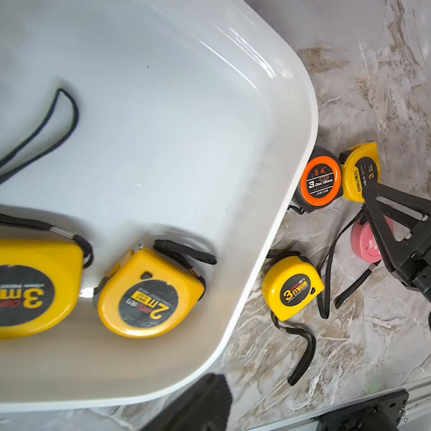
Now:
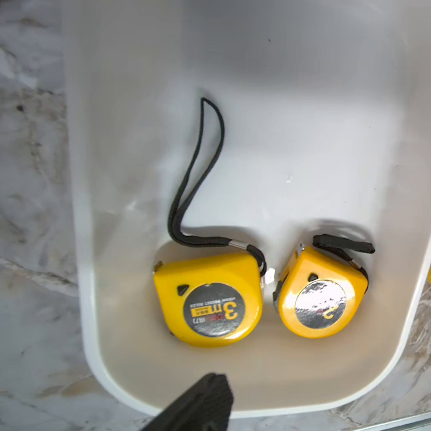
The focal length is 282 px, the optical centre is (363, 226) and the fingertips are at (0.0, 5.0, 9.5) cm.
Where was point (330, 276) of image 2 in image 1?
[166, 277]
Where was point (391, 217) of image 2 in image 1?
[235, 236]
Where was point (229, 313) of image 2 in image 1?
[30, 301]
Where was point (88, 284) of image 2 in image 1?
out of view
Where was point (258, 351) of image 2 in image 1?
[58, 347]
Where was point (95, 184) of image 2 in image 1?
out of view
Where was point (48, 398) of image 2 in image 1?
out of view
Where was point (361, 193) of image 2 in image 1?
[212, 212]
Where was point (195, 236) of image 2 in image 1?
[3, 214]
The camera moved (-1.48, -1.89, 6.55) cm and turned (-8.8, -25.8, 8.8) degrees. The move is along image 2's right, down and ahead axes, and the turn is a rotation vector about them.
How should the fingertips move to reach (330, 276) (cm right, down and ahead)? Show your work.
In image 1: (166, 277)
Lens distortion: small
Without the rotation = (166, 277) rotated by (8.8, 25.8, -8.8) degrees = (324, 243)
Disparity in y = 243 - 276 = -33 px
Pixels from centre = 243 - 226 = 17 px
Depth = (focal length × move down - pixels from centre × move ahead) / disparity = (282 × (-1.89) - 17 × 6.55) / (-33) = (-532.98 - 111.35) / (-33) = -644.33 / (-33) = 19.5 cm
Right of the camera ≈ -2.3 cm
Down from the camera ≈ 3.2 cm
From the fingertips = (right, down, depth) - fingertips = (-2.3, 3.2, 19.5) - (0.0, 5.0, 9.5) = (-2.3, -1.8, 10.0) cm
Would closing now pinch that exact spot? no
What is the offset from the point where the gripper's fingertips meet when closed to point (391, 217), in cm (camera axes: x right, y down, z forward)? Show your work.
In image 1: (235, 236)
Lens distortion: small
Without the rotation = (235, 236) rotated by (8.8, 25.8, -8.8) degrees = (369, 202)
Disparity in x = 369 - 391 = -22 px
Pixels from centre = 369 - 363 = 6 px
Depth = (focal length × move right - pixels from centre × move ahead) / disparity = (282 × (-1.48) - 6 × 6.55) / (-22) = (-417.36 - 39.3) / (-22) = -456.66 / (-22) = 20.8 cm
Right of the camera = (x - centre x) × depth / focal length = (391 - 363) × 20.8 / 282 = 2.1 cm
Down from the camera = (y - centre y) × depth / focal length = (217 - 226) × 20.8 / 282 = -0.7 cm
From the fingertips = (right, down, depth) - fingertips = (2.1, -0.7, 20.8) - (0.0, 5.0, 9.5) = (2.1, -5.7, 11.3) cm
Would closing now pinch that exact spot? no
